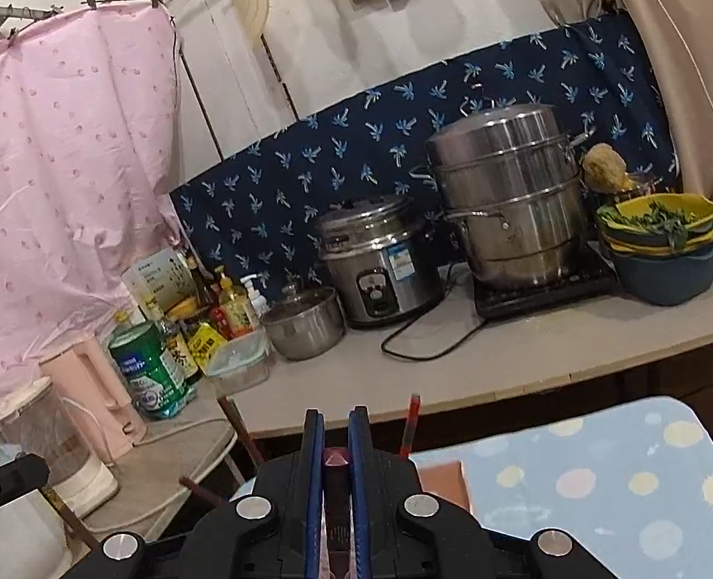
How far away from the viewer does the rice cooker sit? 34.9 inches
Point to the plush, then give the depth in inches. plush not visible
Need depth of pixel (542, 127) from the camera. 25.7 inches
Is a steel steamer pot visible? yes
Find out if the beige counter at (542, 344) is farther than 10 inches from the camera yes
